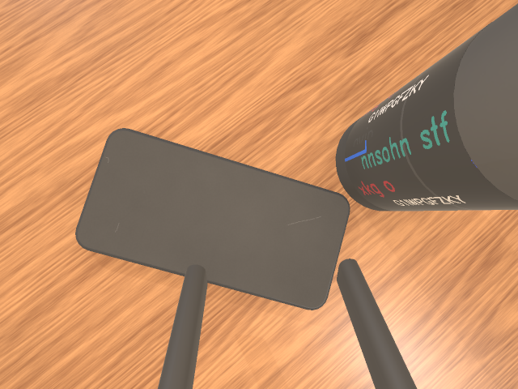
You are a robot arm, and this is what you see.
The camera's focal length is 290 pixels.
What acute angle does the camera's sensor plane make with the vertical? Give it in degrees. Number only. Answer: 83
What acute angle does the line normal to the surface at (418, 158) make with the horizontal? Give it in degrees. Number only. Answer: 0
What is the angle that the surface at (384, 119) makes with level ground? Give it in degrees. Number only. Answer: 90
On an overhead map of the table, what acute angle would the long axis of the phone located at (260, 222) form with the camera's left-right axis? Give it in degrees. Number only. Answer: 16
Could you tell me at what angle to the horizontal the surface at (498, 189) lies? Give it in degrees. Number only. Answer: 89
